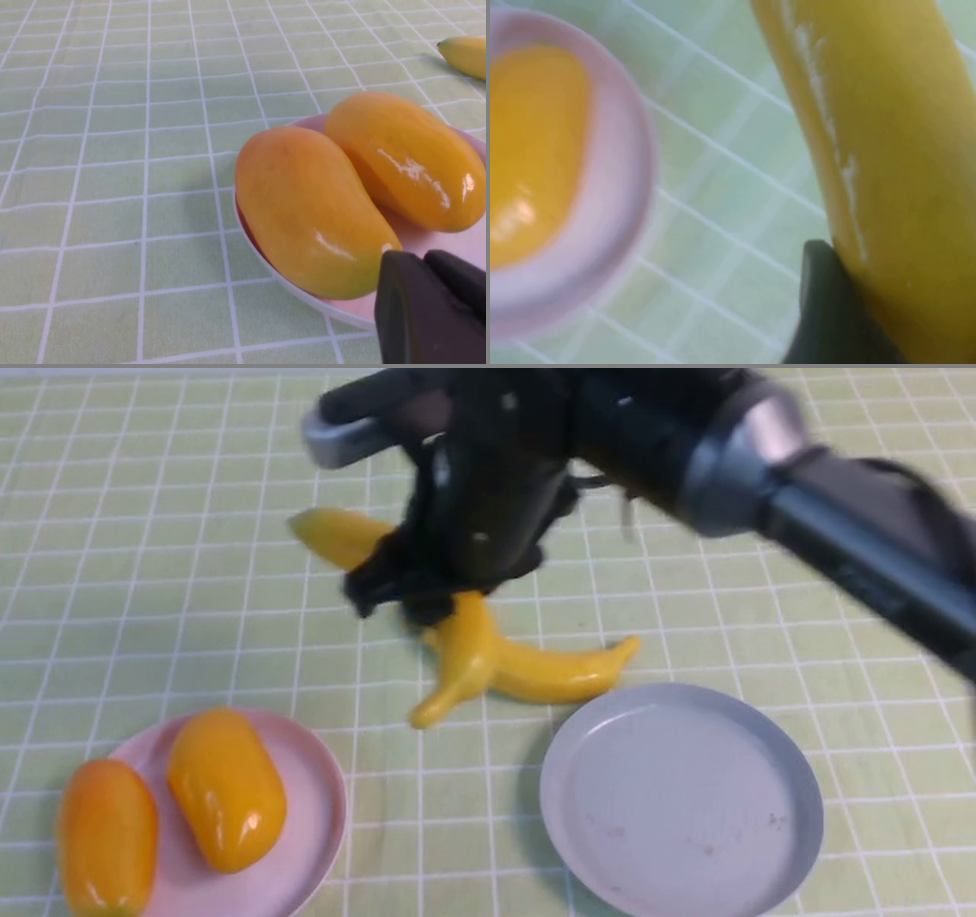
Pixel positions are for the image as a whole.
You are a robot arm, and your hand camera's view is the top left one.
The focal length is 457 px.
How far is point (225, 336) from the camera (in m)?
0.233
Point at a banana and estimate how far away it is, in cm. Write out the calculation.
Pixel: (467, 55)
Edges: (461, 36), (461, 72)
Size in the image = 72 - 36 = 36 px
True size ≈ 3.3 cm
Distance = focal length × true size / size in the image = 457 × 3.3 / 36 = 41.9 cm
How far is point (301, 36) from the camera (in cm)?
48.9
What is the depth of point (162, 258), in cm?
27.1
